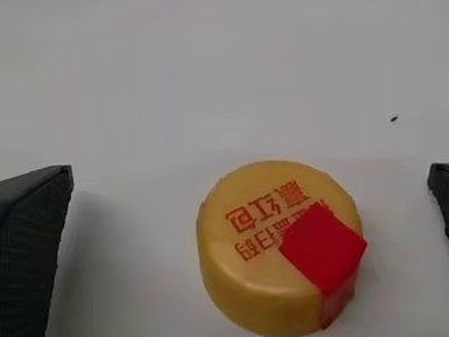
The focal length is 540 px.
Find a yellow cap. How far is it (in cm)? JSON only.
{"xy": [255, 287], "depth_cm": 8.7}
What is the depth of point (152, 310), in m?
0.100
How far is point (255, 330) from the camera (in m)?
0.095
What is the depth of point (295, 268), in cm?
8.9
